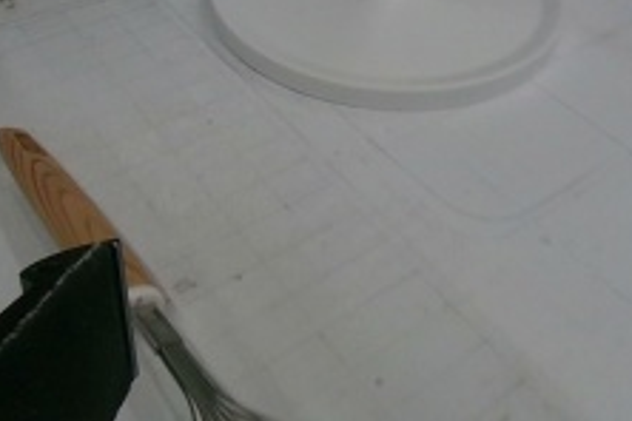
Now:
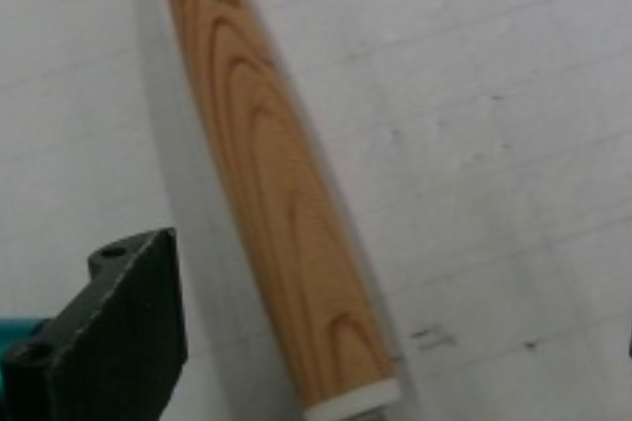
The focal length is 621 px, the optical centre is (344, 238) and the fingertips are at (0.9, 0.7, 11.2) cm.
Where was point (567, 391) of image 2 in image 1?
[261, 291]
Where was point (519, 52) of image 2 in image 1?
[207, 155]
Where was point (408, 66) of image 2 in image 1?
[149, 172]
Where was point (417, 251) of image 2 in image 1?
[168, 249]
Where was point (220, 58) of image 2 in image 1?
[38, 176]
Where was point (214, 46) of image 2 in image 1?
[34, 172]
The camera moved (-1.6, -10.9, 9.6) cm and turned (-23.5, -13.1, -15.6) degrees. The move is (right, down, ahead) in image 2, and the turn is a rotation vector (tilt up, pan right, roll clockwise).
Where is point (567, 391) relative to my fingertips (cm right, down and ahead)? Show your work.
In image 1: (261, 291)
Lens distortion: small
With the camera's turn undone = (261, 291) rotated by (23.5, 13.1, 15.6) degrees = (428, 25)
Disparity in y = 25 - 391 = -366 px
Pixels from centre = 25 - 238 = -213 px
Depth = (focal length * move down - pixels from centre * move ahead) / disparity = (621 * (-10.9) - (-213) * 9.6) / (-366) = (-6768.9 - (-2044.8)) / (-366) = -4724.1 / (-366) = 12.9 cm
Right of the camera = (x - centre x) * depth / focal length = (567 - 344) * 12.9 / 621 = 4.6 cm
Down from the camera = (y - centre y) * depth / focal length = (391 - 238) * 12.9 / 621 = 3.2 cm
Offset = (right, down, depth) - fingertips = (4.6, 3.2, 12.9) - (0.9, 0.7, 11.2) = (3.7, 2.5, 1.7) cm
Between the fingers? no
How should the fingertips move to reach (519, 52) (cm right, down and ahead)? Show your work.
In image 1: (207, 155)
Lens distortion: small
With the camera's turn undone = (207, 155) rotated by (23.5, 13.1, 15.6) degrees = (411, -150)
Disparity in y = -150 - 52 = -202 px
Pixels from centre = -150 - 238 = -388 px
Depth = (focal length * move down - pixels from centre * move ahead) / disparity = (621 * (-10.9) - (-388) * 9.6) / (-202) = (-6768.9 - (-3724.8)) / (-202) = -3044.1 / (-202) = 15.1 cm
Right of the camera = (x - centre x) * depth / focal length = (519 - 344) * 15.1 / 621 = 4.3 cm
Down from the camera = (y - centre y) * depth / focal length = (52 - 238) * 15.1 / 621 = -4.5 cm
Offset = (right, down, depth) - fingertips = (4.3, -4.5, 15.1) - (0.9, 0.7, 11.2) = (3.4, -5.2, 3.9) cm
Between the fingers? no
